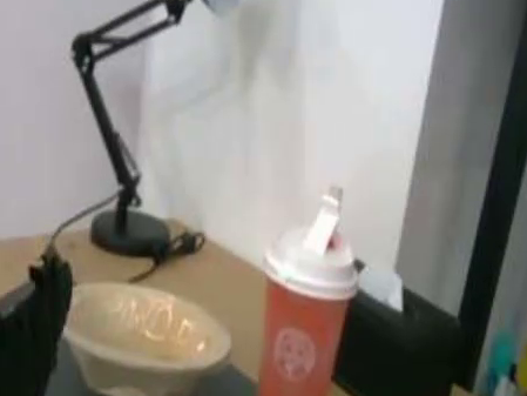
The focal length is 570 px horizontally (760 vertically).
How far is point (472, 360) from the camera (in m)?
0.973
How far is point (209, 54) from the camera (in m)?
1.153
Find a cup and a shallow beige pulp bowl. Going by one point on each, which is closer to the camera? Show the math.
Cup: pixel (309, 263), depth ≈ 50.1 cm
Shallow beige pulp bowl: pixel (129, 328), depth ≈ 69.4 cm
Compare the depths: 50.1 < 69.4
Answer: cup
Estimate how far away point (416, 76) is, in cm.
85.6
